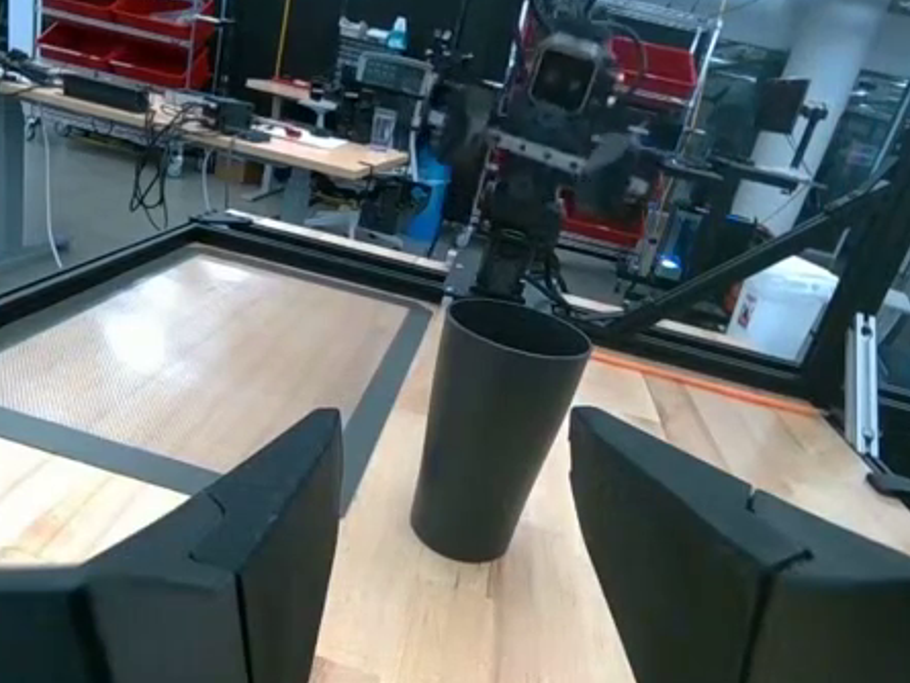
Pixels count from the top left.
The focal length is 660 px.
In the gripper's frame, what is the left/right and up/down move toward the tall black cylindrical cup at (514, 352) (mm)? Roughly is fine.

42 mm right / 61 mm down

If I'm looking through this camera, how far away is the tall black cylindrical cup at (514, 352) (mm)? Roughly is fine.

About 308 mm

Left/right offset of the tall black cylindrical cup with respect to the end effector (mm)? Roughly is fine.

42 mm right

